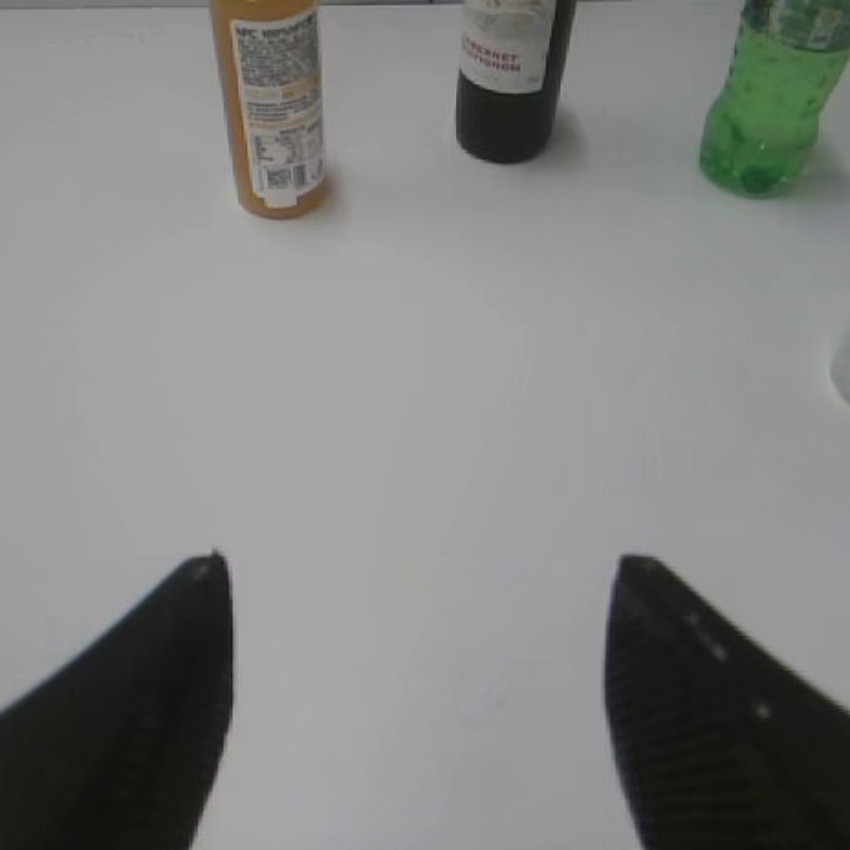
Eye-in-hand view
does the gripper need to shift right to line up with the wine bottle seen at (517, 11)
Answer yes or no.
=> yes
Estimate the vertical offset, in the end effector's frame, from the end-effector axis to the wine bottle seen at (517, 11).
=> 8.9 cm up
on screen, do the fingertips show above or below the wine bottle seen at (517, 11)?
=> below
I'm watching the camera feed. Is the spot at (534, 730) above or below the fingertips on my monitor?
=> below
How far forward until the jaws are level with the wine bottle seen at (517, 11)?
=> around 39.9 cm
